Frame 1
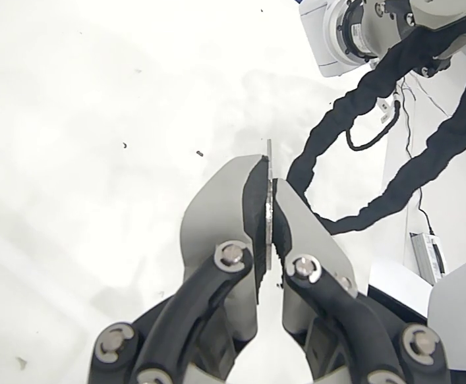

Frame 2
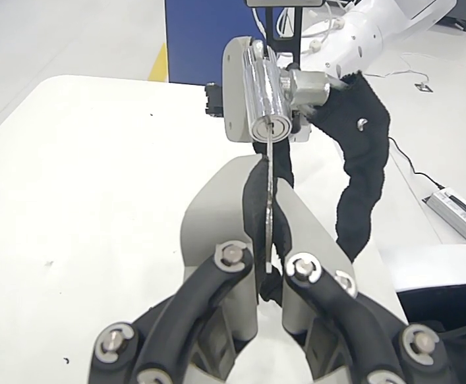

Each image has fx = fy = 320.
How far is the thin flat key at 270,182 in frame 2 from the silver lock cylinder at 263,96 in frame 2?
4.4 centimeters
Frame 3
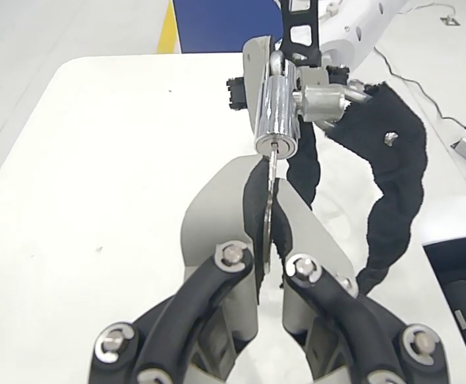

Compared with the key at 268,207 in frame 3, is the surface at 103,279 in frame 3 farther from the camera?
yes
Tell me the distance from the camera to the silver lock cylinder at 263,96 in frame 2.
14.6 centimeters
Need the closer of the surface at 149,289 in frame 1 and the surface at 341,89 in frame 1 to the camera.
the surface at 149,289 in frame 1
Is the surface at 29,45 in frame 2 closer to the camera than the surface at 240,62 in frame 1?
no
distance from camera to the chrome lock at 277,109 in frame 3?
14.0 centimeters
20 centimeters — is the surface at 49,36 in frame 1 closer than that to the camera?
no
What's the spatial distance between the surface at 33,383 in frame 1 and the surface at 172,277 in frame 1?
13.2 centimeters
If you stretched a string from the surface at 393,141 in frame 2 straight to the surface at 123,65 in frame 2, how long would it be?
176.1 centimeters
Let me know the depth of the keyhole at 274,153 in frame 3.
14.1 centimeters
